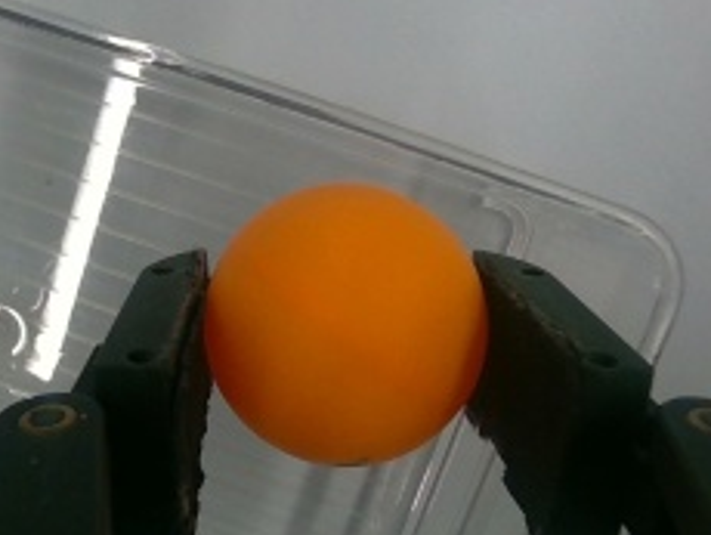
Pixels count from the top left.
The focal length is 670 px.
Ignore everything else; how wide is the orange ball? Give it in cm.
3.4 cm
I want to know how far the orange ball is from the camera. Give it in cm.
7.4 cm
